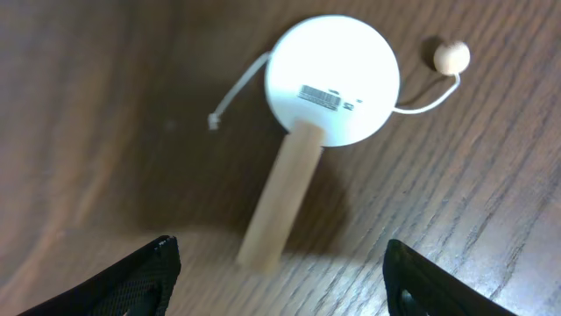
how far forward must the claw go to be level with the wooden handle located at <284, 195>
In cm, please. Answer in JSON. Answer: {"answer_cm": 2.5}
